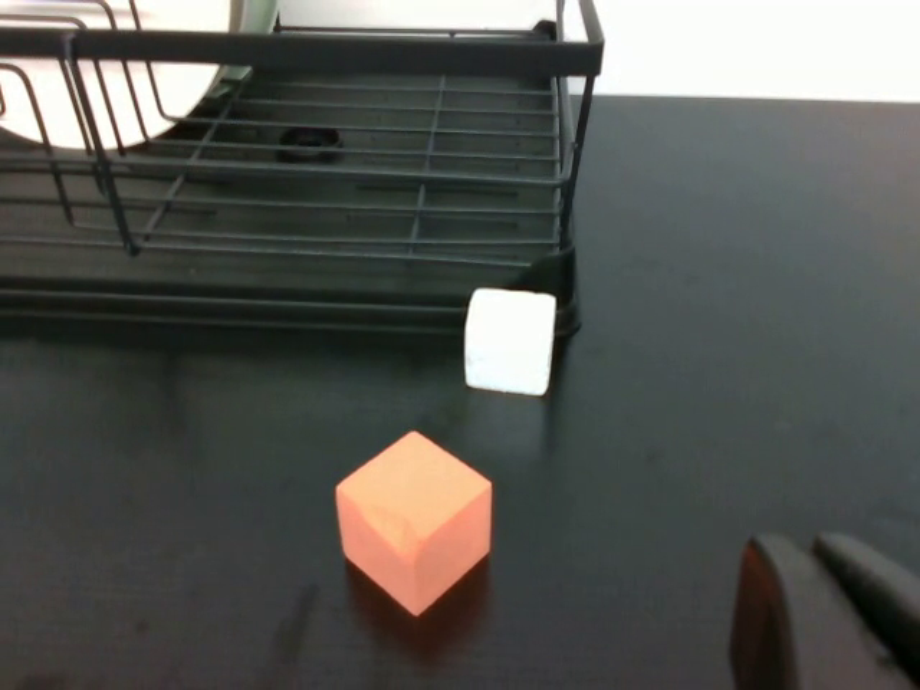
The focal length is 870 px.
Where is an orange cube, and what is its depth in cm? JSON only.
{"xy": [413, 509], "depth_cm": 27.4}
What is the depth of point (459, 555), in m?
0.289
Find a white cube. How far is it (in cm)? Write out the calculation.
Pixel: (509, 322)
Edge pixels: (504, 391), (513, 291)
Span in the image = √((513 − 504)² + (391 − 291)²) = 100 px
True span ≈ 4.3 cm
Depth = focal length × true span / span in the image = 870 × 4.3 / 100 = 37.4 cm
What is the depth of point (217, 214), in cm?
45.4
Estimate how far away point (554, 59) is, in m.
0.332
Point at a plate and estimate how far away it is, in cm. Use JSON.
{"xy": [167, 97], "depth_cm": 50.4}
